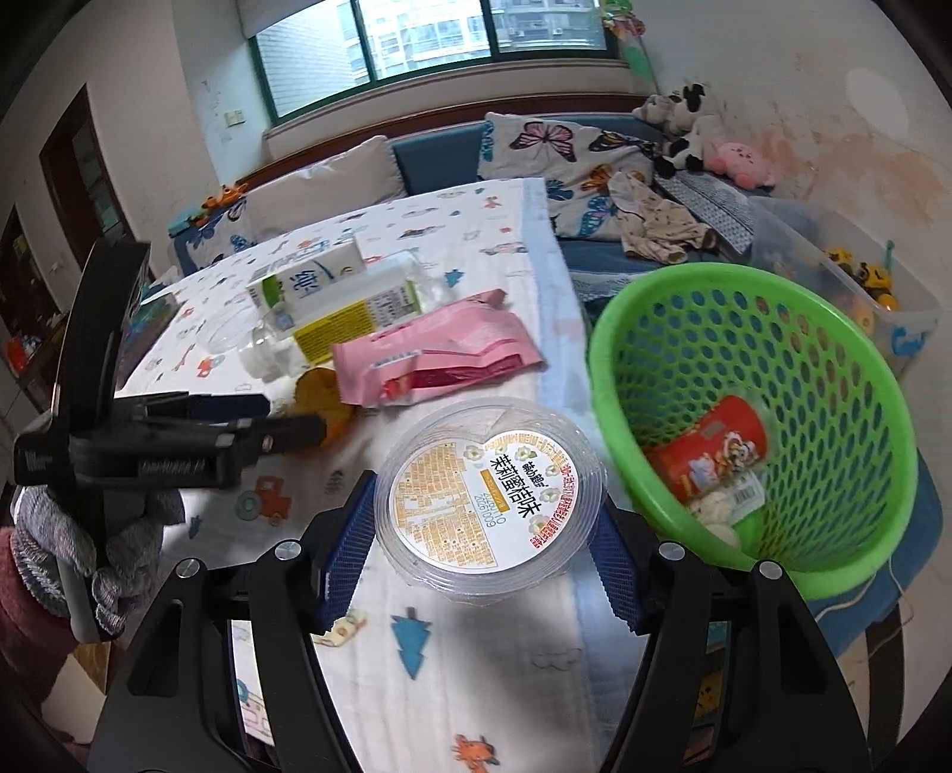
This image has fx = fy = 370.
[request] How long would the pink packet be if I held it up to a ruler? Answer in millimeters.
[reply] 122
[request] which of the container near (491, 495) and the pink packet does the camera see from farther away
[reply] pink packet
